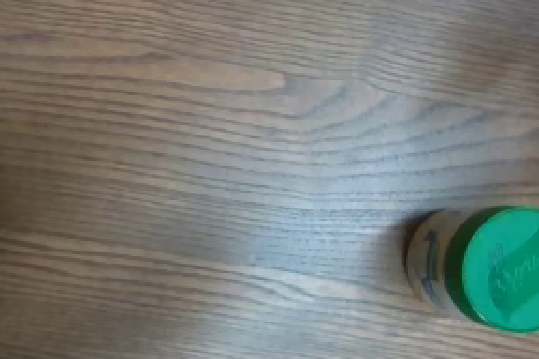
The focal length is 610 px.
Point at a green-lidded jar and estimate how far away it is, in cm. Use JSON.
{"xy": [495, 258], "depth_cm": 30.8}
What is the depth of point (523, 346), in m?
0.399
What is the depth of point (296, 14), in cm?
37.9
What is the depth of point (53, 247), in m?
0.378
